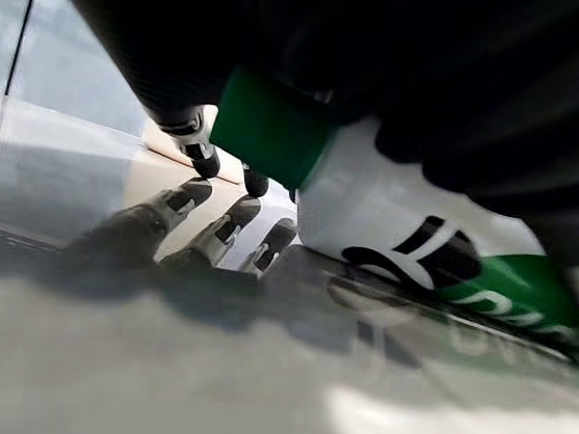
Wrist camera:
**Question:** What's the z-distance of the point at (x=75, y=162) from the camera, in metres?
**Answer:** 0.110 metres

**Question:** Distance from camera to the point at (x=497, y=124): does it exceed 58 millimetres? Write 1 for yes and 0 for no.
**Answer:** 0

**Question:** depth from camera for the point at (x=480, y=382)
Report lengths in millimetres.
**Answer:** 60 millimetres

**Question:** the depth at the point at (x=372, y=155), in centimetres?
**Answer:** 5.8 centimetres

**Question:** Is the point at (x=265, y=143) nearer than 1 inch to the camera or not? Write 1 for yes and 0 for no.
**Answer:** 0

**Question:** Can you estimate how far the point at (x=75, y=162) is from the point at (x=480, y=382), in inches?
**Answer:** 5.0 inches

